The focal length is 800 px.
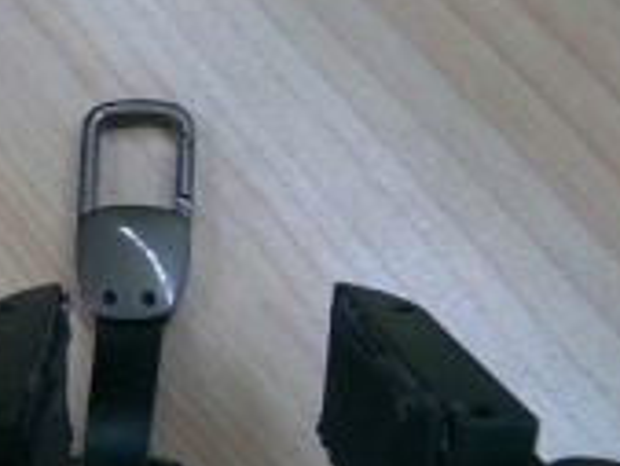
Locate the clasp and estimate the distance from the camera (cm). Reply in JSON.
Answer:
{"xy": [137, 214], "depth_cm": 14.0}

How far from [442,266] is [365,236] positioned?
0.048 ft

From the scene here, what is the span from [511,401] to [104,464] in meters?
0.069

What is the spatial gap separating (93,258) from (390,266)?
54 mm

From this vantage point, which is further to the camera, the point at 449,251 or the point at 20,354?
the point at 449,251

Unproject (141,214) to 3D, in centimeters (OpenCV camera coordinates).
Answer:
(-3.0, -0.3, 14.0)

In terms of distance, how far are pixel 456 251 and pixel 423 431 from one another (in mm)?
81

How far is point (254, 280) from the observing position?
149 millimetres

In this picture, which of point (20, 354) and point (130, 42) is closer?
point (20, 354)

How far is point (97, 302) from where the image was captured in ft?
0.440

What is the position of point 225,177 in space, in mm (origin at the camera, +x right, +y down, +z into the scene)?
(-16, -10, 153)

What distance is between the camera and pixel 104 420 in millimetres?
126

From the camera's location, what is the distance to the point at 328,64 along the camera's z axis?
161 millimetres

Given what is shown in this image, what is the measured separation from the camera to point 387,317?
0.314 ft

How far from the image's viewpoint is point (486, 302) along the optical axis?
154mm

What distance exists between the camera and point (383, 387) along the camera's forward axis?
86mm

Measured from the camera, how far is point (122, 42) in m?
0.157

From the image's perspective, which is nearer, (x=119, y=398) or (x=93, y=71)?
(x=119, y=398)
